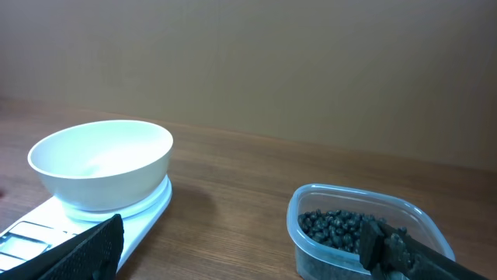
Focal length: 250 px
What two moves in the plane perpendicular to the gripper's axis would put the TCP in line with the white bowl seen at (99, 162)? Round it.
Left by 23 centimeters / down by 12 centimeters.
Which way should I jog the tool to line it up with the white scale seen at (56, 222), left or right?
Left.
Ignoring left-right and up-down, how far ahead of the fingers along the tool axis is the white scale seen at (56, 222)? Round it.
16 centimeters.
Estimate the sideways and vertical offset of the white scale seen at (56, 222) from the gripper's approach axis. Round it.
Left by 23 centimeters / down by 15 centimeters.
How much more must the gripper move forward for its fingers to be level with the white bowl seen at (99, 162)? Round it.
26 centimeters.
